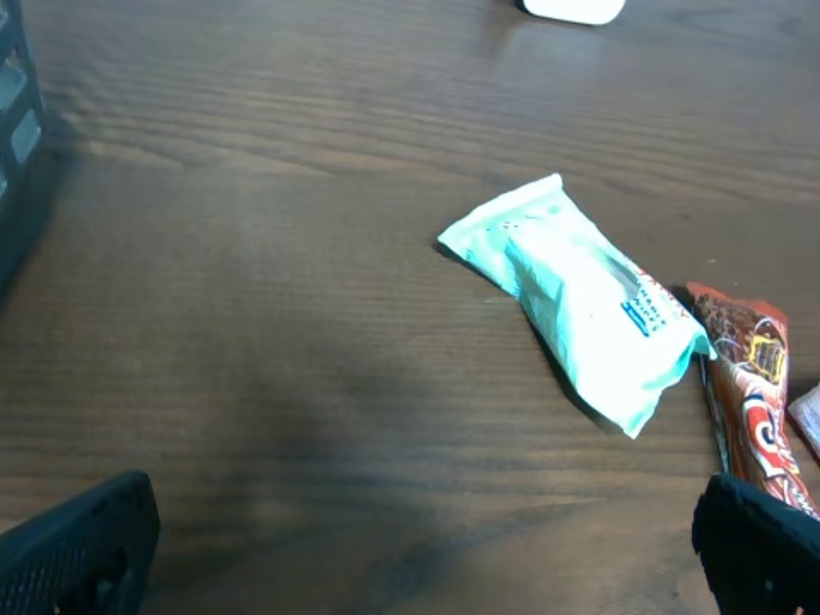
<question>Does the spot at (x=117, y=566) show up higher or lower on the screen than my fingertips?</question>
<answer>lower</answer>
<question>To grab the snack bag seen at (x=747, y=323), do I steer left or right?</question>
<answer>right</answer>
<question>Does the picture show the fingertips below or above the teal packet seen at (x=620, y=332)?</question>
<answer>below</answer>
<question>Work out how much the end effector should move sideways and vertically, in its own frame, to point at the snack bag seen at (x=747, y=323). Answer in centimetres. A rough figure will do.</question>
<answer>right 15 centimetres, down 5 centimetres</answer>
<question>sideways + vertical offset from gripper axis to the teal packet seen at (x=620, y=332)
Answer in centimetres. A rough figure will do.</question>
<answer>right 8 centimetres, down 4 centimetres</answer>
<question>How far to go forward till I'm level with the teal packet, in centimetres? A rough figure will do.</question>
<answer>13 centimetres</answer>
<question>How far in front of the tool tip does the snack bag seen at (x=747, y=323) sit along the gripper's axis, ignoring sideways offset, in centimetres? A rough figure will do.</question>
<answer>15 centimetres</answer>
